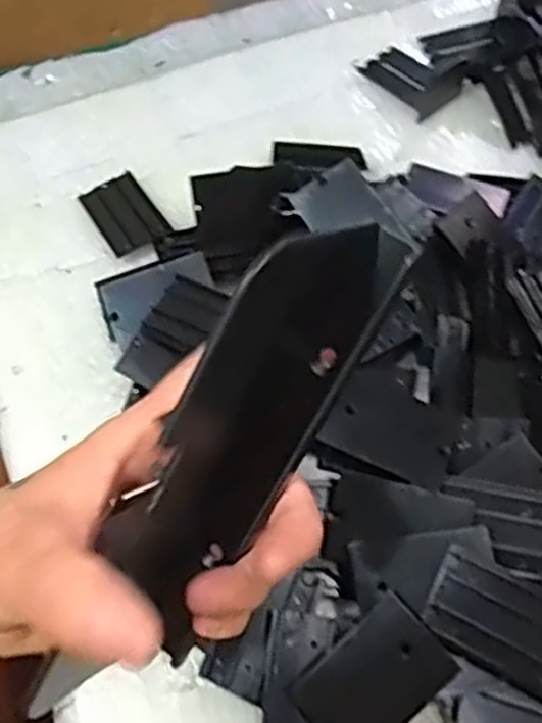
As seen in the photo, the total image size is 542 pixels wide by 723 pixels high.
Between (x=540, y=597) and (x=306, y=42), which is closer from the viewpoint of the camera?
(x=540, y=597)

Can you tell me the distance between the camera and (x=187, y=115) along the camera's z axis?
0.47 metres

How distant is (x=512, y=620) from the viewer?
1.092ft

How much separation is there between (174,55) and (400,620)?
0.36m

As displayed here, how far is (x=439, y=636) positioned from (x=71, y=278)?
0.25m

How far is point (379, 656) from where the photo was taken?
0.33 m

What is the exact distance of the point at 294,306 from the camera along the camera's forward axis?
0.779 ft

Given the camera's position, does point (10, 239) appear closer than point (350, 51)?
Yes

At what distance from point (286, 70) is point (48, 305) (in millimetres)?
221

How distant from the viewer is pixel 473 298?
0.37 meters

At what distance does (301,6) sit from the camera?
525 millimetres

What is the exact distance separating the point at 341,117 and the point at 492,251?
0.16m

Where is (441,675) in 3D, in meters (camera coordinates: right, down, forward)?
(0.063, 0.117, 0.331)

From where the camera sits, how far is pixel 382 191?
0.40 metres

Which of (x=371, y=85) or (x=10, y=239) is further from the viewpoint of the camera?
(x=371, y=85)

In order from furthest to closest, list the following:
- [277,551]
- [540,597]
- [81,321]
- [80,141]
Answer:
[80,141]
[81,321]
[540,597]
[277,551]

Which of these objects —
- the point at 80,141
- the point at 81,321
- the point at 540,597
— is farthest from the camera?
the point at 80,141

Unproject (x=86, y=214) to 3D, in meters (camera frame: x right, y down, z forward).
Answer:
(-0.109, -0.087, 0.442)

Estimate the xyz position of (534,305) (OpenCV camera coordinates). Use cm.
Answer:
(11.5, -2.7, 36.1)

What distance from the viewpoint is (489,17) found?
517mm

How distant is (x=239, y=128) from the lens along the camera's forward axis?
47.4cm

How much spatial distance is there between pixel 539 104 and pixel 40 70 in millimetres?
317

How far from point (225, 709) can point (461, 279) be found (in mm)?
214
